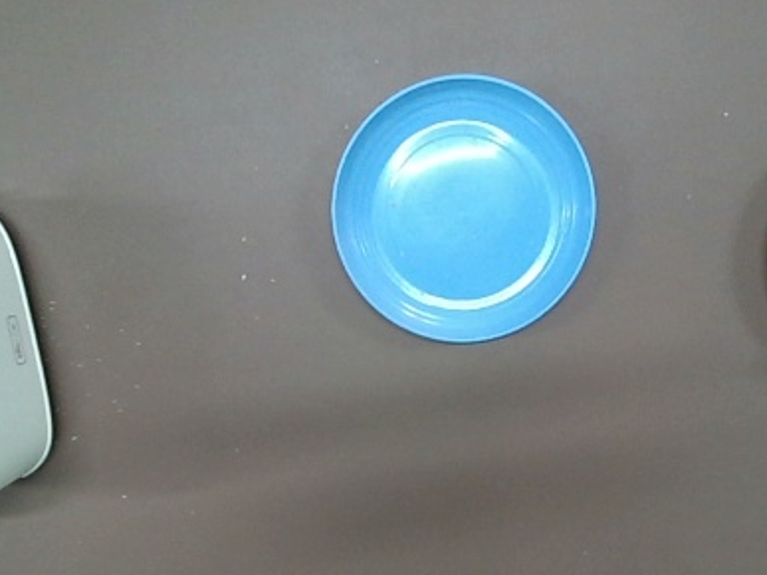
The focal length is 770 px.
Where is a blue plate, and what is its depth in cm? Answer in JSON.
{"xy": [464, 183], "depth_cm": 59.0}
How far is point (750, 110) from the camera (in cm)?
58.3
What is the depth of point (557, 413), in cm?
63.0
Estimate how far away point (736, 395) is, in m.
0.625
